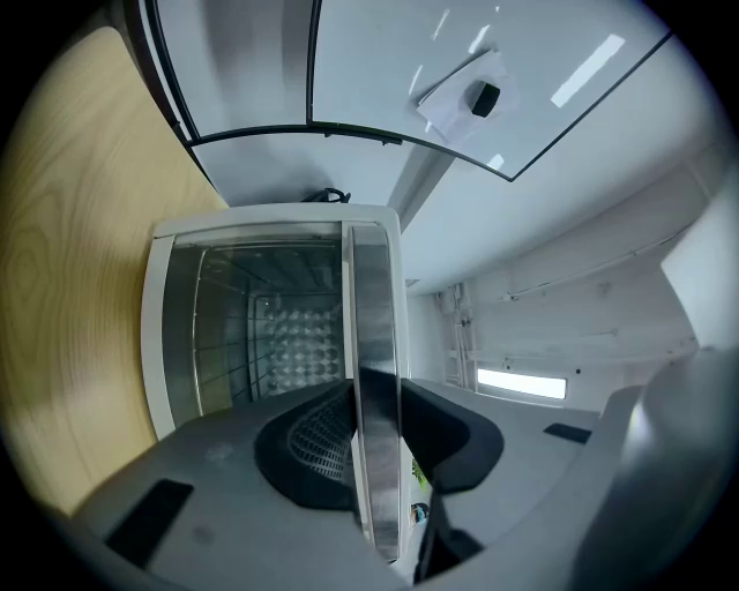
(1) how far is it the spot at (492,331) to the spot at (434,165)
A. 24.4 cm
B. 52.5 cm
C. 243.8 cm
D. 113.2 cm
Solution: C
(2) Depth of the spot at (304,224) from the viewer?
A. 48.9 cm
B. 12.5 cm
C. 31.0 cm
D. 19.7 cm
Solution: B
(3) What depth does the camera see the spot at (437,144) at?
A. 48.6 cm
B. 29.5 cm
Solution: A
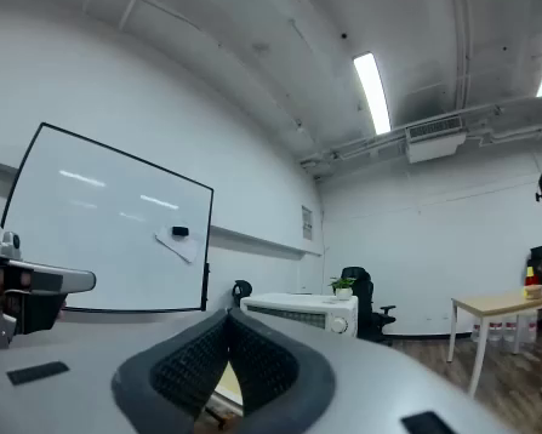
(4) how far is it the toaster oven @ (300,310) to the spot at (269,283)
A. 167.2 cm
B. 808.4 cm
C. 367.7 cm
Solution: A
(5) Depth of the toaster oven @ (300,310) from the viewer?
A. 57.8 cm
B. 18.1 cm
C. 32.4 cm
D. 10.1 cm
Solution: A
(6) What depth does the camera see the spot at (269,283) at?
A. 470.8 cm
B. 217.3 cm
C. 1020.2 cm
D. 100.3 cm
Solution: B
